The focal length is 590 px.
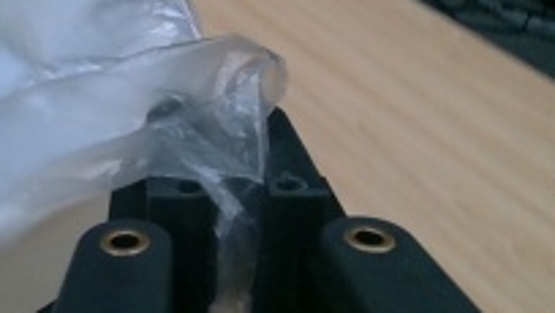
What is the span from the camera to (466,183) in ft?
1.314

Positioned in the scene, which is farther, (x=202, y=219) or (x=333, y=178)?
(x=333, y=178)

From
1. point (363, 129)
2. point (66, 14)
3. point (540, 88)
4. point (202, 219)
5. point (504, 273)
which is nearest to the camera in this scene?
point (202, 219)

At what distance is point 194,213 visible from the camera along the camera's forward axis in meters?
0.081

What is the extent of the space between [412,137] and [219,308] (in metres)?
0.347

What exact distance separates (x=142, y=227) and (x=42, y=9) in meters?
0.132

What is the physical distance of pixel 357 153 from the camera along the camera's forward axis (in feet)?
1.288

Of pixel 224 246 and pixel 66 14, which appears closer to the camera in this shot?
pixel 224 246

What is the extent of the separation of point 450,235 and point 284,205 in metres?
0.305

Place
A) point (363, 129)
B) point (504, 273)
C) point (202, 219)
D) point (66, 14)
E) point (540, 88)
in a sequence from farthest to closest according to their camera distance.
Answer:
1. point (540, 88)
2. point (363, 129)
3. point (504, 273)
4. point (66, 14)
5. point (202, 219)

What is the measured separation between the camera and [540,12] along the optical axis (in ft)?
6.904

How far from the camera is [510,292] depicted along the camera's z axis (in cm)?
34.9

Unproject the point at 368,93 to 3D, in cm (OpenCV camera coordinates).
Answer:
(6.2, -4.5, 43.9)

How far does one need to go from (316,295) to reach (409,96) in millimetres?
386

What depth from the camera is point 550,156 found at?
0.441m

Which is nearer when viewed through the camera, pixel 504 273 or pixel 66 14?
pixel 66 14

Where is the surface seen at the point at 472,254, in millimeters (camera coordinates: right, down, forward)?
(105, 53, 360)

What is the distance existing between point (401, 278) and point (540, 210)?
36.4 cm

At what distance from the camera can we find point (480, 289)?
1.131 feet

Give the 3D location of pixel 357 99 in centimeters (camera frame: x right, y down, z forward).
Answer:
(5.4, -4.1, 43.3)

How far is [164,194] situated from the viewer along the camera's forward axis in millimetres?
81

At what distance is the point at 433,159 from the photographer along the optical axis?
1.342 ft

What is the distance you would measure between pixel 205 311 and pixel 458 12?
2041 millimetres
